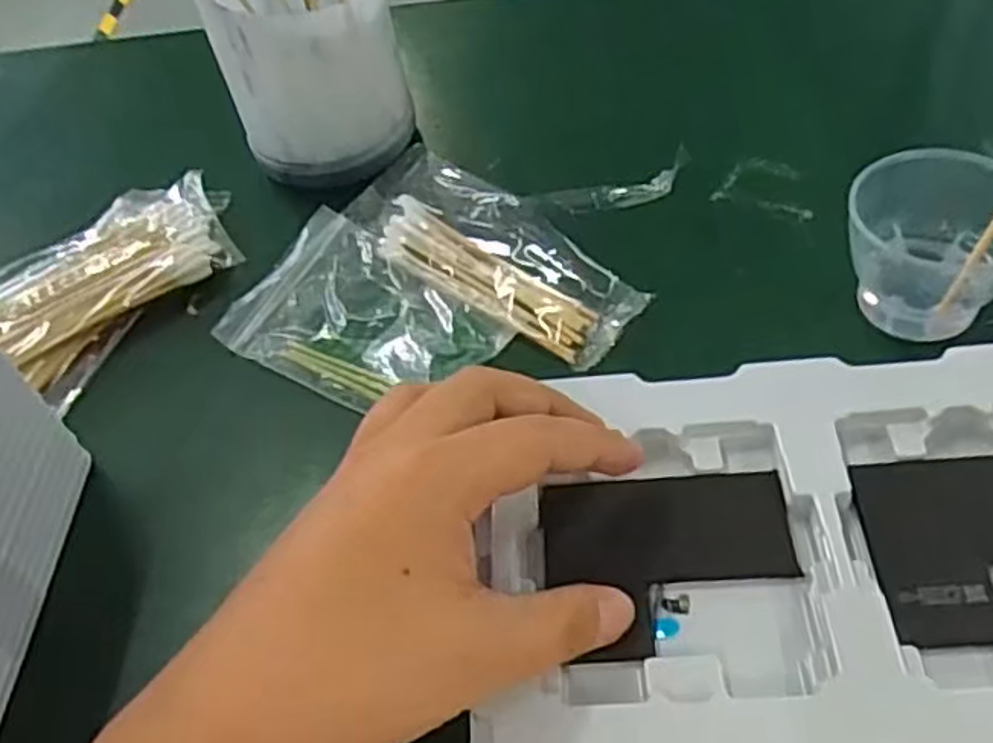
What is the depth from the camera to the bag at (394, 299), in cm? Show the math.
Edges: (363, 191), (594, 367)
Physical span across the view ~ 12.3 cm
Span in pixels = sqrt((594 - 363)**2 + (367 - 191)**2) = 290 px
Focal length ~ 880 px
Depth = focal length * physical span / span in pixels = 880 * 12.3 / 290 = 37.3 cm
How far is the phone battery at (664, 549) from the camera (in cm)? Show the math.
Edges: (543, 569), (802, 571)
Physical span across the view ~ 8.1 cm
Span in pixels = sqrt((802 - 543)**2 + (571 - 569)**2) = 259 px
Depth = focal length * physical span / span in pixels = 880 * 8.1 / 259 = 27.5 cm
